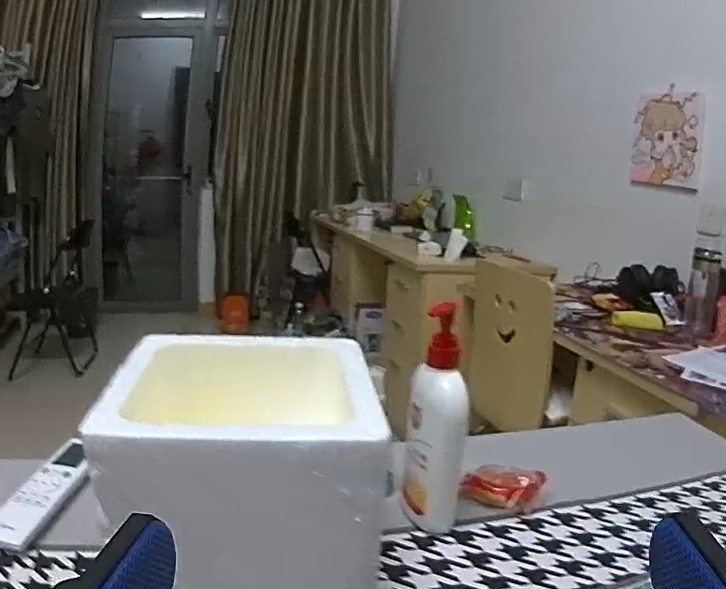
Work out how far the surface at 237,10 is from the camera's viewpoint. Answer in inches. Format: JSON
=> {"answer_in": 136.5}
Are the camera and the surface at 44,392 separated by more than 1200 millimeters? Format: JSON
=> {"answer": true}
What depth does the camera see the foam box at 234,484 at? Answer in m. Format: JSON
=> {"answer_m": 0.293}
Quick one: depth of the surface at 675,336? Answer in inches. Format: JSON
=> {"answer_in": 47.1}
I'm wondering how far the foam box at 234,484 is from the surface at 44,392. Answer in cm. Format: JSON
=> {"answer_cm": 262.5}
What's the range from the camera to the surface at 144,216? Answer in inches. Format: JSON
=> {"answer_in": 148.9}
